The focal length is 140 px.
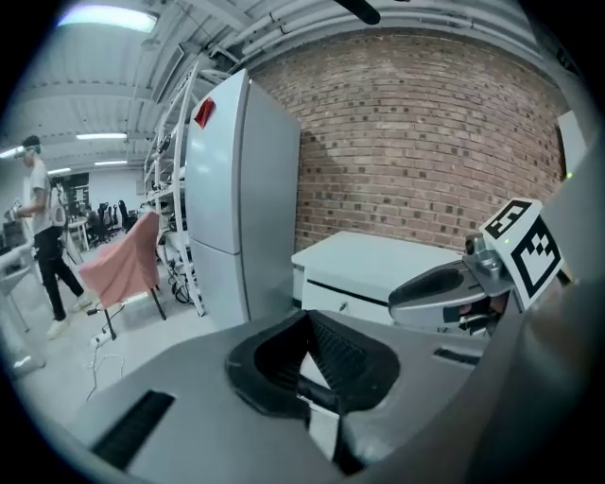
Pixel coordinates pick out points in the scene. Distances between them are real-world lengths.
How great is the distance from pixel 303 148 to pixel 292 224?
566mm

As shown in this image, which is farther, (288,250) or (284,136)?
(288,250)

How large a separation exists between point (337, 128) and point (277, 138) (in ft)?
1.43

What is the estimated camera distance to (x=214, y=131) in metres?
0.49

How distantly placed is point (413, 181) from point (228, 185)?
952 millimetres

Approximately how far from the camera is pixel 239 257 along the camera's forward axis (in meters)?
0.61

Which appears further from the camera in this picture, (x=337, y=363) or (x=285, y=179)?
(x=285, y=179)

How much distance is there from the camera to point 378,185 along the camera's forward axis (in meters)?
0.77

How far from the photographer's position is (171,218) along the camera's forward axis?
111.8 centimetres

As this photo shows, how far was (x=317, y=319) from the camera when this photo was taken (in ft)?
0.29

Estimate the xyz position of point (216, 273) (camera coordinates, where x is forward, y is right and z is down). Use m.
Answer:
(0.687, -0.467, 0.181)

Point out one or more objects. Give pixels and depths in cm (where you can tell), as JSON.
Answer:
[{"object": "walking person", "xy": [38, 237]}, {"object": "tall grey cabinet", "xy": [237, 190], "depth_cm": 53.9}, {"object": "brick wall", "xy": [425, 143]}, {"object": "pink-draped chair", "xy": [124, 266]}]

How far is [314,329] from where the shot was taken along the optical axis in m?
0.09

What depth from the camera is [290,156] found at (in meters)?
0.81

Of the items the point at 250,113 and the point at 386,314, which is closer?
the point at 386,314

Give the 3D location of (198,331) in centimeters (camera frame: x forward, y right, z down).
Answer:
(81.7, -78.6, 68.6)

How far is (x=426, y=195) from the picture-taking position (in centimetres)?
64.6

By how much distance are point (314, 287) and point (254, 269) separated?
39.0 centimetres
